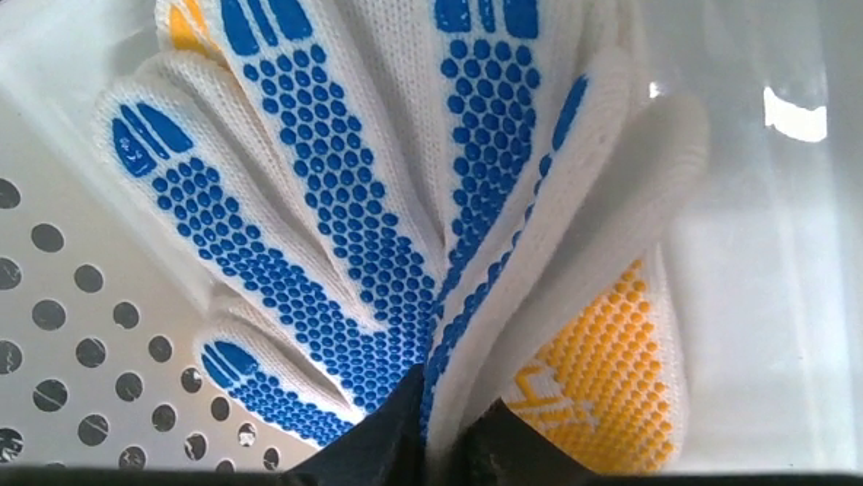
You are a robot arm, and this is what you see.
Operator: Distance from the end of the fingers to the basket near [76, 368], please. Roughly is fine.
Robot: 10 centimetres
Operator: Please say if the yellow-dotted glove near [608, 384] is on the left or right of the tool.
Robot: right
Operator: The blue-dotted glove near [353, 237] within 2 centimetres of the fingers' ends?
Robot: no
